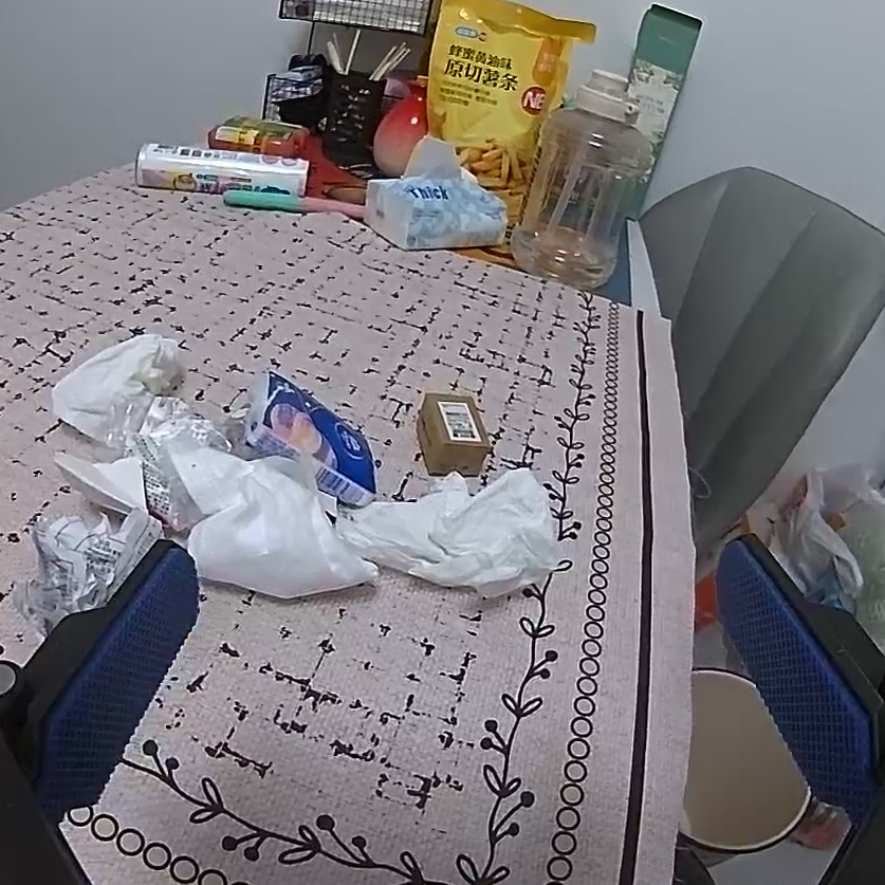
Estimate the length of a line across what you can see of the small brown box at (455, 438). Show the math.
Physical size ≈ 4.9 cm
Edge pixels: (455, 393), (455, 472)
Apparent size = 472 − 393 = 79 px
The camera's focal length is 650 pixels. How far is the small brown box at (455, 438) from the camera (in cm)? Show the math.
Depth = focal length × physical size ÷ apparent size = 650 × 4.9 ÷ 79 = 40.3 cm
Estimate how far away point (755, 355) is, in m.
0.866
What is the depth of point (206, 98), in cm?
116.9
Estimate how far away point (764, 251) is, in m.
0.900
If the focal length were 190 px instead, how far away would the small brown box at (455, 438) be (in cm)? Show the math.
Depth = focal length × physical size ÷ apparent size = 190 × 4.9 ÷ 79 = 11.8 cm
